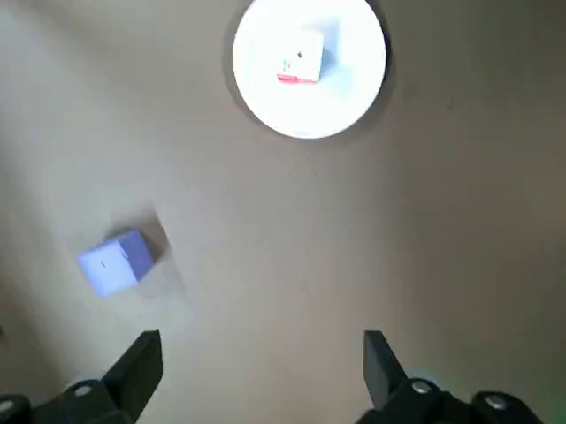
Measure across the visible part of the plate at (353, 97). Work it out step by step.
Actual size ≈ 18.5 cm
Edge pixels: (233, 69), (386, 69)
Size in the image = 386 - 233 = 153 px
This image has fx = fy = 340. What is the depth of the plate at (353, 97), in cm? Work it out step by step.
Depth = focal length · actual size / size in the image = 340 · 18.5 / 153 = 41.1 cm
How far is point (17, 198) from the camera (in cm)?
46.8
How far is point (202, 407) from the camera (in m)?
0.544
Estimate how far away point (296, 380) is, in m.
0.533
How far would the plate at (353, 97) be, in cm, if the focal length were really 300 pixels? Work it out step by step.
Depth = focal length · actual size / size in the image = 300 · 18.5 / 153 = 36.3 cm
